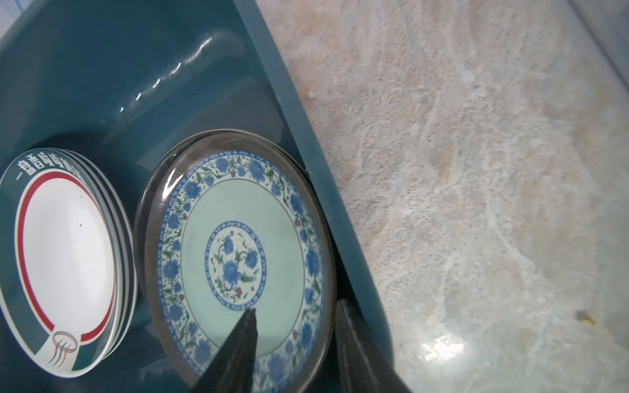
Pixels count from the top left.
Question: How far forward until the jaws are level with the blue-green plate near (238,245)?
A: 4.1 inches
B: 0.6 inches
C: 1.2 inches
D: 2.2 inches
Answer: D

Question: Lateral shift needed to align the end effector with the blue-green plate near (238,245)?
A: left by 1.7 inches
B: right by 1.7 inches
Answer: A

